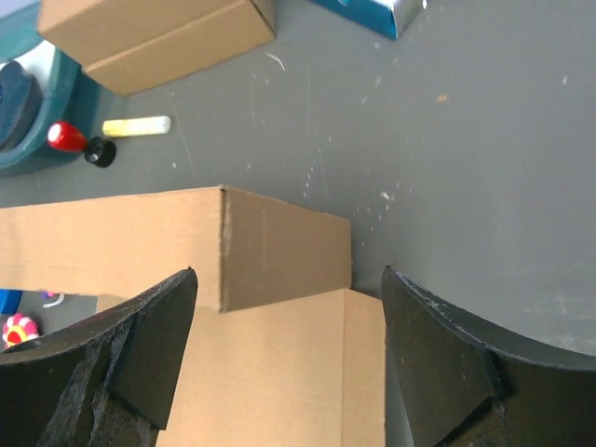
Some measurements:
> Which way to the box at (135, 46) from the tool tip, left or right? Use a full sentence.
The box at (135, 46) is positioned to the gripper's left.
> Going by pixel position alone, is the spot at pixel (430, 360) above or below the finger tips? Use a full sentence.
In the frame, the spot at pixel (430, 360) is below the finger tips.
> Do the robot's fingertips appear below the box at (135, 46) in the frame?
Yes.
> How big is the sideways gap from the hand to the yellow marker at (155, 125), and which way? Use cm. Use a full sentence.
In the left-right direction, the yellow marker at (155, 125) is displaced from the claw by 18 centimeters left.
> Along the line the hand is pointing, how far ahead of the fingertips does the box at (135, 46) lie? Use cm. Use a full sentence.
Depth-wise, along the approach, the box at (135, 46) lies in front of the fingers by 38 centimeters.
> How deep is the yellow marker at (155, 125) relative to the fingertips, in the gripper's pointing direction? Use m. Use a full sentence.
Along the gripper's pointing direction, the yellow marker at (155, 125) lies ahead of the fingertips by 0.33 meters.
